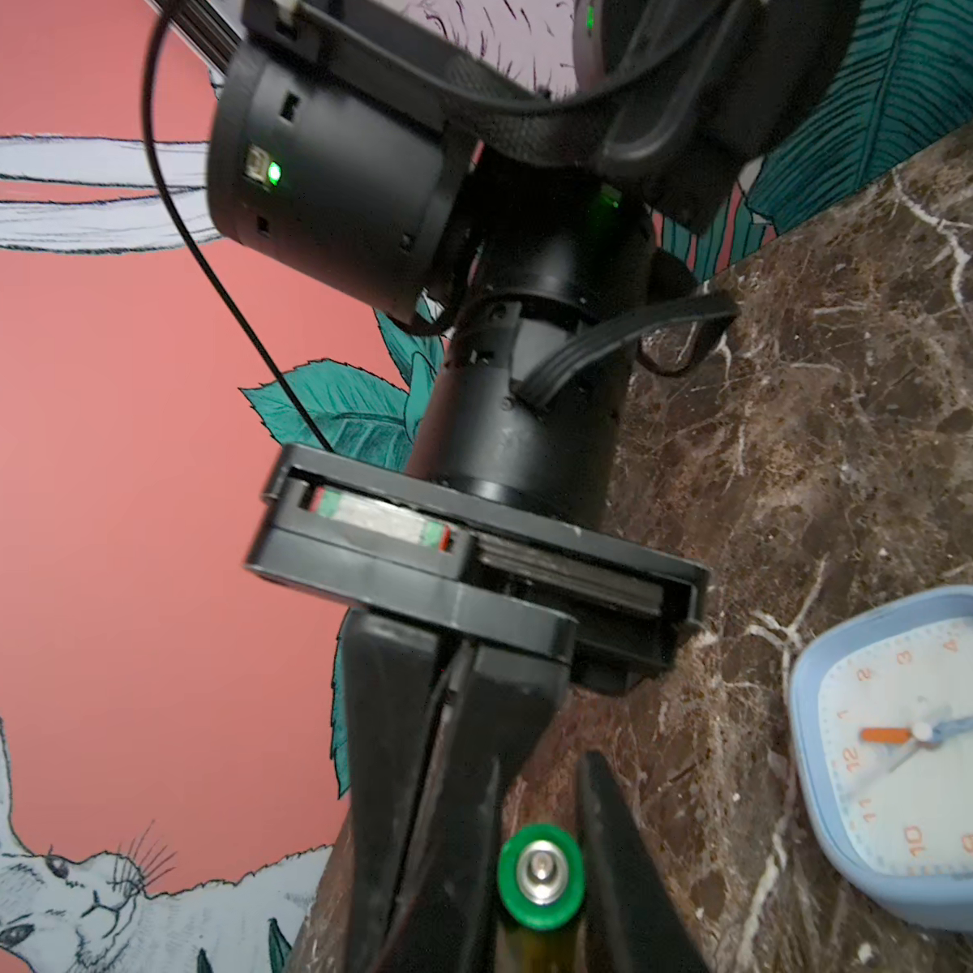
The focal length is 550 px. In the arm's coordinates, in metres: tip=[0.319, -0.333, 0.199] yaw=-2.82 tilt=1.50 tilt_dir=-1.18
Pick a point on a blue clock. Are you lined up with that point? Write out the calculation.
Blue clock: pixel (966, 757)
Spot straight below the gripper: below the picture
Gap right in the picture ≈ 0.049 m
Gap up in the picture ≈ 0.049 m
Picture right, in the arm's axes = (cos(yaw), sin(yaw)) = (cos(-2.82), sin(-2.82)) = (-0.949, -0.316)
Picture up, in the arm's axes = (-sin(yaw), cos(yaw)) = (0.316, -0.949)
Move = gap right · picture right + gap up · picture up = 0.049 · (-0.949, -0.316) + 0.049 · (0.316, -0.949) = (-0.031, -0.062) m
New position = tip + move = (0.319, -0.333) + (-0.031, -0.062) = (0.288, -0.395) m
Distance to move = √((-0.031)² + (-0.062)²) = 0.069 m
Lined up (within 0.02 m)? 0.069 ≥ 0.02, so no
